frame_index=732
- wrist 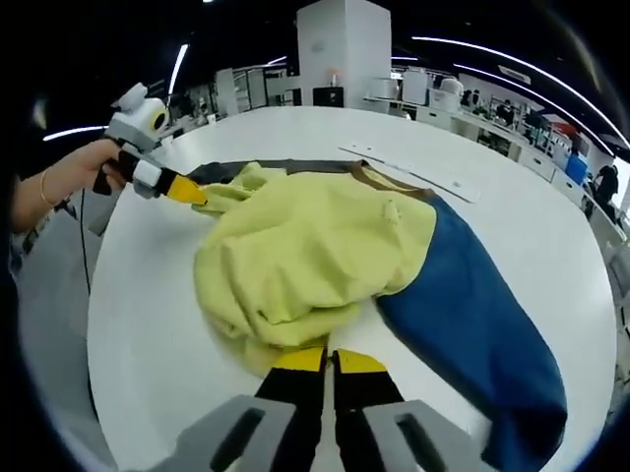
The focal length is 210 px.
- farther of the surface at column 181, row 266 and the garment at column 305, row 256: The surface at column 181, row 266.
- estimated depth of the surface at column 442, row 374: 11.2 cm.
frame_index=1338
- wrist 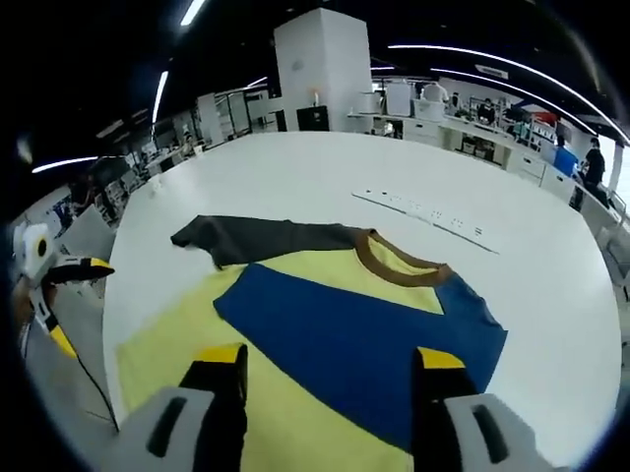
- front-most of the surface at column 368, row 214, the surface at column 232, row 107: The surface at column 368, row 214.
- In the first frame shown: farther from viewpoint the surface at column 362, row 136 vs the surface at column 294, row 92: The surface at column 294, row 92.
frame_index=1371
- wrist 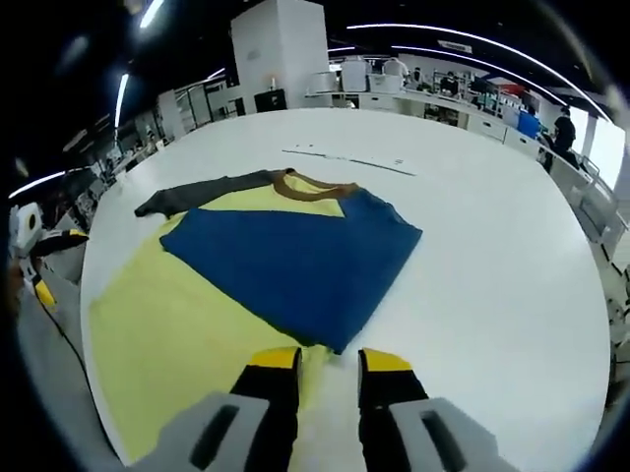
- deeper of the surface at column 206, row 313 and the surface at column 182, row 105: The surface at column 182, row 105.
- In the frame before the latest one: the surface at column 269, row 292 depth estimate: 23.5 cm.
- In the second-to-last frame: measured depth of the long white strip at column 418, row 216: 33.2 cm.
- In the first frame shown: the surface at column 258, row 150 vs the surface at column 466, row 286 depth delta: 29.7 cm.
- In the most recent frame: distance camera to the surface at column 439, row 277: 16.9 cm.
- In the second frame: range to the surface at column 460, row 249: 26.3 cm.
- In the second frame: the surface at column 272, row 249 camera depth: 29.8 cm.
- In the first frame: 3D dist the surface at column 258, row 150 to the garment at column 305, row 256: 42.4 cm.
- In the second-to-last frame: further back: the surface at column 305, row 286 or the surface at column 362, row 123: The surface at column 362, row 123.
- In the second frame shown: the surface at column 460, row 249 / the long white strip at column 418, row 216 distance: 9.7 cm.
